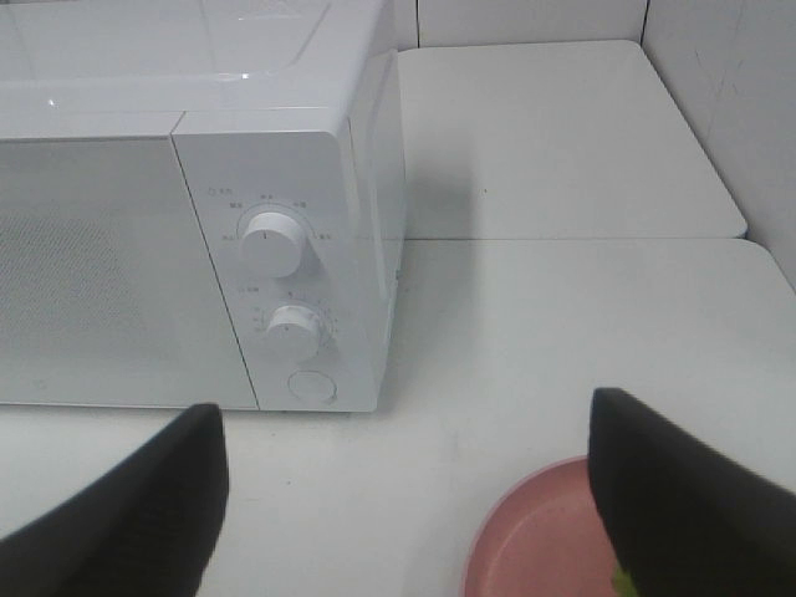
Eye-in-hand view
* **the microwave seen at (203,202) left-right relation to gripper:** left
* **the pink plate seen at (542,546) fingertip range (inches):** 12.5
* **the microwave camera distance (inches):** 13.8
